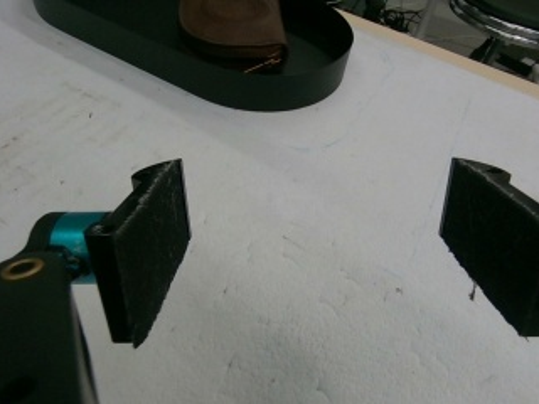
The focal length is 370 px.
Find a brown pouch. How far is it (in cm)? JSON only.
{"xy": [233, 29], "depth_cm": 27.9}
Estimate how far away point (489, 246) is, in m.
0.09
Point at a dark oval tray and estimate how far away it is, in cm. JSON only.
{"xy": [229, 88], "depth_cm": 24.9}
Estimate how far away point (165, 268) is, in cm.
9.5
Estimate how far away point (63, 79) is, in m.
0.26
